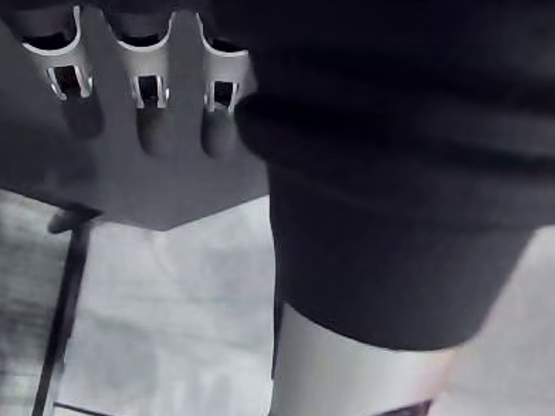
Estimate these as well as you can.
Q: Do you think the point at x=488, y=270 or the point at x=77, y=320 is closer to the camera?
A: The point at x=488, y=270 is closer.
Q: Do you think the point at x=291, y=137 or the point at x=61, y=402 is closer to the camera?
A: The point at x=291, y=137 is closer.
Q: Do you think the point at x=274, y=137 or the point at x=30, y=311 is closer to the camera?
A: The point at x=274, y=137 is closer.
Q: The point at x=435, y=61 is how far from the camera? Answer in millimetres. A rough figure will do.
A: That's 50 millimeters.
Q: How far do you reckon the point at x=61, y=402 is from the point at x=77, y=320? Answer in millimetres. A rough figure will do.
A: That's roughly 122 millimeters.
